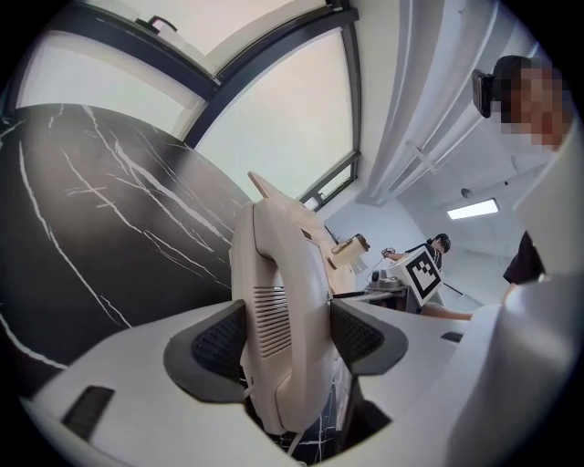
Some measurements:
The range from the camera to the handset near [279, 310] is 0.10 meters.
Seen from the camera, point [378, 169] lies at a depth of 1.97 meters.
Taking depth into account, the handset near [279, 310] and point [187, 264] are 0.13 meters apart.
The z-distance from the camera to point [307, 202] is 2.41 meters.
